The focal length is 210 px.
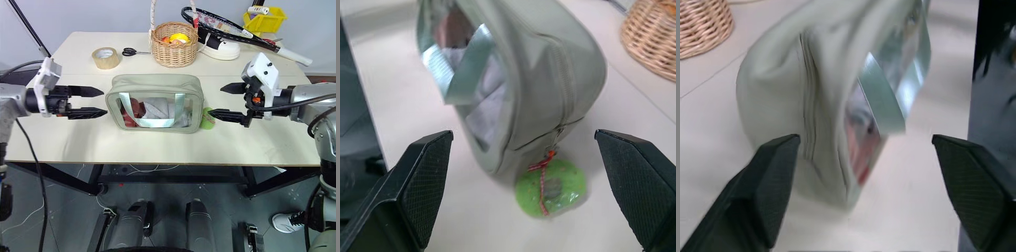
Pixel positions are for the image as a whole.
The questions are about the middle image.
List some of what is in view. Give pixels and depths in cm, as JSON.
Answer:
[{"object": "green plush keychain", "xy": [551, 187], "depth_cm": 23.2}, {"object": "pouch", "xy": [549, 68], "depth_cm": 13.9}]

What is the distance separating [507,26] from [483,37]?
18 mm

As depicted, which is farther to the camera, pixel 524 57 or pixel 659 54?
pixel 659 54

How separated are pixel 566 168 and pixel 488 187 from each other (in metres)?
0.09

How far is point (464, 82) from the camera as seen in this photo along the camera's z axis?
177 millimetres

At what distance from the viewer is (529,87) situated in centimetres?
13.2

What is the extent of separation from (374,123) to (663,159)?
0.957 ft

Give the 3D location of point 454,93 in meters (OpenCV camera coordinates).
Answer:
(-0.046, -0.030, 0.188)

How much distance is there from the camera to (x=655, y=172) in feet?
0.21

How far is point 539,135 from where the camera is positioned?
163 mm

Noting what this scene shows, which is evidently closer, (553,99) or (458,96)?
(553,99)

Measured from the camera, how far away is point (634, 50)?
37.4cm

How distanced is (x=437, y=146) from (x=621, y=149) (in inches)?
2.85

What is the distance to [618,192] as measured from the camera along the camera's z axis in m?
0.08

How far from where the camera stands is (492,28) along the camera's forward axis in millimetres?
136

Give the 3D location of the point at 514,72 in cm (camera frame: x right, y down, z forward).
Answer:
(0.6, -3.3, 12.6)

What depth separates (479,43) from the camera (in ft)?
0.48
